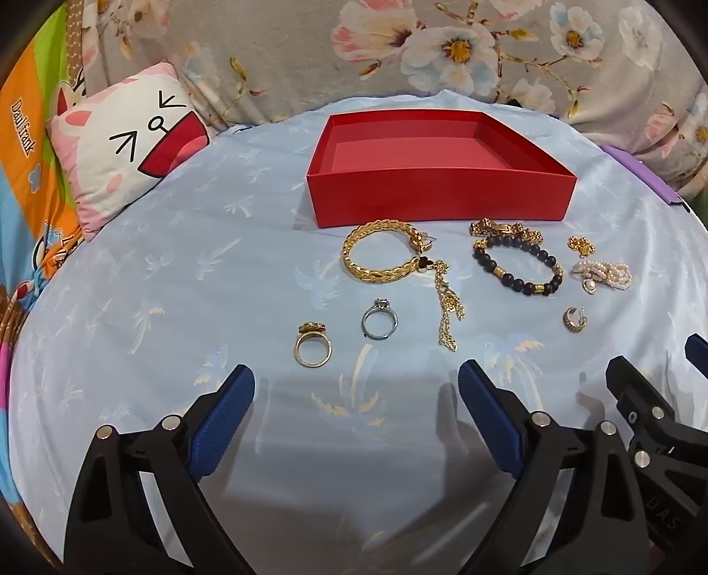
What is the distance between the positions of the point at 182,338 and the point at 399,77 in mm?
617

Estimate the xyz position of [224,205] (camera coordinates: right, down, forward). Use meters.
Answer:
(-0.154, -0.097, 0.286)

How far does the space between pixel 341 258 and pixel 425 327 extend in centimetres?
8.0

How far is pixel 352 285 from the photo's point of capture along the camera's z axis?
0.177 meters

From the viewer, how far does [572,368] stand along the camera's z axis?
0.376 ft

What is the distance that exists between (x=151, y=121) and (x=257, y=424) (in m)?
0.584

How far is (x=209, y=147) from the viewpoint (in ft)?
1.450

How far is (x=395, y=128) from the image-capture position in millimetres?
361

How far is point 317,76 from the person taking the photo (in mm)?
461

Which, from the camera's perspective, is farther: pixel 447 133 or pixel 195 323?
pixel 447 133

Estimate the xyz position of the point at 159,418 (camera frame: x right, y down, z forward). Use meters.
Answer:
(-0.118, 0.079, 0.120)

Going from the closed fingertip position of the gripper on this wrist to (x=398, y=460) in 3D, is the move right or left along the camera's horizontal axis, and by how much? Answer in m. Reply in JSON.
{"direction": "right", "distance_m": 0.020}

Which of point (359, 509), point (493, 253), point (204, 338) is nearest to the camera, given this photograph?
point (359, 509)

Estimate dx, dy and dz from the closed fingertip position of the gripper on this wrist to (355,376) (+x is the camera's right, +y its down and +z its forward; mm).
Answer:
(1, 11, 3)

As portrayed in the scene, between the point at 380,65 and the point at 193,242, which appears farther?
the point at 380,65

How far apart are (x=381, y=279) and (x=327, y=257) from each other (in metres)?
0.047

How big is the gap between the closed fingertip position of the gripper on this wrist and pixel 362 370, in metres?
0.011

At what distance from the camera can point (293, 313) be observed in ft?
0.543

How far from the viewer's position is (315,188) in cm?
19.6

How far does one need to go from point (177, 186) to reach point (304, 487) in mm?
475

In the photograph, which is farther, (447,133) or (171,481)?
(447,133)

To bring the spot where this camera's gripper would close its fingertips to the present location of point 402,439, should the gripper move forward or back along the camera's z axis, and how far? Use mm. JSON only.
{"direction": "back", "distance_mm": 22}

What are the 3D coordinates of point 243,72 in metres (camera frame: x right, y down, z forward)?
(-0.247, -0.481, 0.430)

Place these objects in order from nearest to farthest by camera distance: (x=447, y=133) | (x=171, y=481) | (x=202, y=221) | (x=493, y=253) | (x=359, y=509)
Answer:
1. (x=171, y=481)
2. (x=359, y=509)
3. (x=493, y=253)
4. (x=202, y=221)
5. (x=447, y=133)

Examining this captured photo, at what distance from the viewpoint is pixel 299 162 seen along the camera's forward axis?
342 millimetres

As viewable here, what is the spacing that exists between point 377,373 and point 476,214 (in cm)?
15.9

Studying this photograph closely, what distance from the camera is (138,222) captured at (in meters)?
0.308
